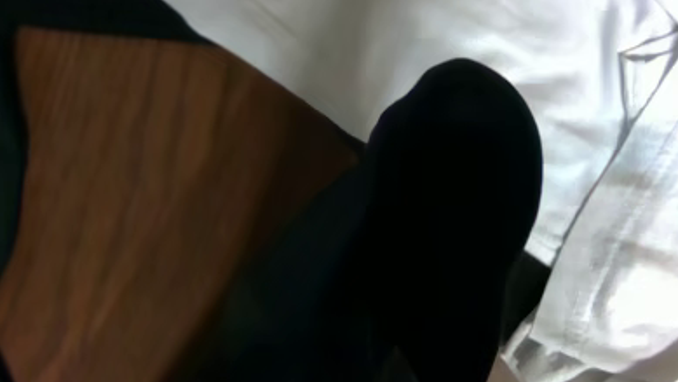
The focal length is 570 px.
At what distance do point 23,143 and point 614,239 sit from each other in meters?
0.31

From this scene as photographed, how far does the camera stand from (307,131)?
0.28 m

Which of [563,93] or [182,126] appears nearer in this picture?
[563,93]

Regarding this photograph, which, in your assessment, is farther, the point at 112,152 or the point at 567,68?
the point at 112,152

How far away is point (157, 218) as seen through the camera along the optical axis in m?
0.31

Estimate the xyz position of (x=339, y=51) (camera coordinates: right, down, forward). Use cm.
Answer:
(0.0, -6.3, 25.5)

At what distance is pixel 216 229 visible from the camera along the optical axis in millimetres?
301

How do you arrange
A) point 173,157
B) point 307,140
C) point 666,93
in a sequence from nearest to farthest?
point 666,93 < point 307,140 < point 173,157

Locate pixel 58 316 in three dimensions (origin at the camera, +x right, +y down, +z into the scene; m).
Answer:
(-0.163, 0.073, 0.335)

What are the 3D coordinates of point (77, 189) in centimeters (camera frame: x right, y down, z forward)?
(-14.6, -0.1, 32.2)

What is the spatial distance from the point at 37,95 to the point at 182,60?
0.09 metres

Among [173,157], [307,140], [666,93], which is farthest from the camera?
[173,157]

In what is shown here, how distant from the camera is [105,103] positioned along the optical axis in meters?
0.31

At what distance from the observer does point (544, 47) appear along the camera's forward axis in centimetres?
23.0

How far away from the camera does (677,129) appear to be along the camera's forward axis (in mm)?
217

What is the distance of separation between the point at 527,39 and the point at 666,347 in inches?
5.44

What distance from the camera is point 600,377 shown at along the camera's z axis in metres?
0.23

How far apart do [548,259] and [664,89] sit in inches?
3.24

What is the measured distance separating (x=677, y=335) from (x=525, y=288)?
0.06 m

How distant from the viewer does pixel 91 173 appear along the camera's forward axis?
318 mm

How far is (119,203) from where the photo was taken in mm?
315

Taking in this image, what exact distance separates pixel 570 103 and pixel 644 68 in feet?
0.10

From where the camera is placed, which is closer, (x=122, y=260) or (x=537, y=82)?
(x=537, y=82)
